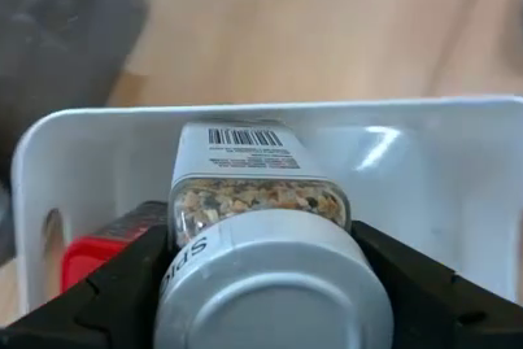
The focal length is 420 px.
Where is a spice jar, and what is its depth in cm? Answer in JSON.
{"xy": [248, 170], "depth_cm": 10.1}
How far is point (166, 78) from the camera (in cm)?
23.0
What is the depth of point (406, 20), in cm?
20.9
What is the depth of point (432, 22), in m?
0.207
